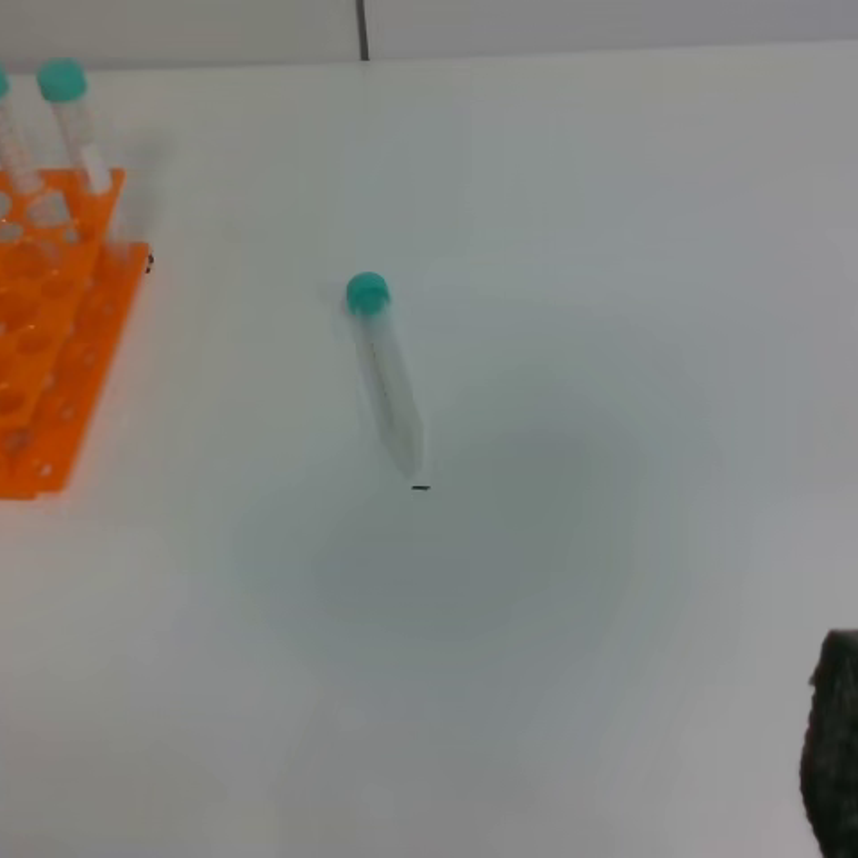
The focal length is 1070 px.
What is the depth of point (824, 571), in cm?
41.6
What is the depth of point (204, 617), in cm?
43.3
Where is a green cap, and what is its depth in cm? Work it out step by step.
Pixel: (59, 75)
Endpoints: (38, 83), (84, 77)
Apparent size = √((84 − 38)² + (83 − 77)²) = 46 px
Actual size ≈ 2.1 cm
Distance from the camera = focal length × actual size ÷ apparent size = 1070 × 2.1 ÷ 46 = 48.8 cm
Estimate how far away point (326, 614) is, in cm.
42.7
